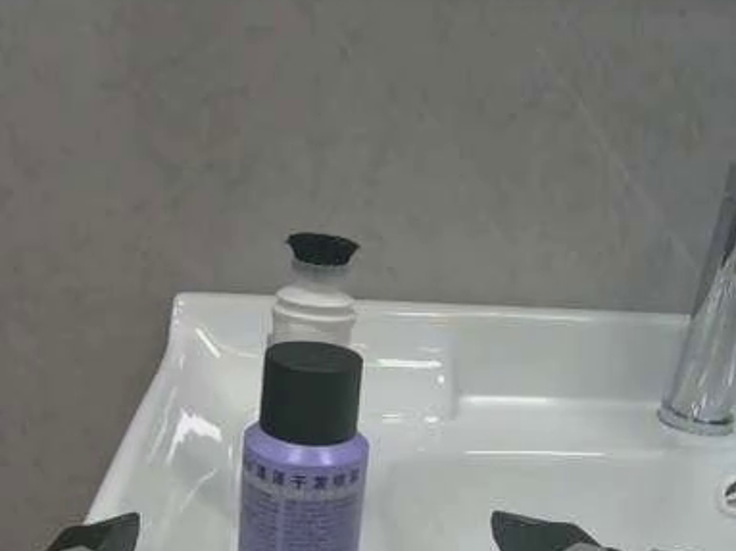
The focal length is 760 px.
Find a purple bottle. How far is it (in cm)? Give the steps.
Position in the image: (306, 454)
Opposite edges: (242, 464), (363, 472)
Apparent span = √((363 − 242)² + (472 − 464)²) = 121 px
True span ≈ 4.1 cm
Depth = focal length × true span / apparent span = 760 × 4.1 / 121 = 25.8 cm
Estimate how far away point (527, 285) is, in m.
0.573
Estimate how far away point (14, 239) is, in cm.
54.3
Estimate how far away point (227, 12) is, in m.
0.498
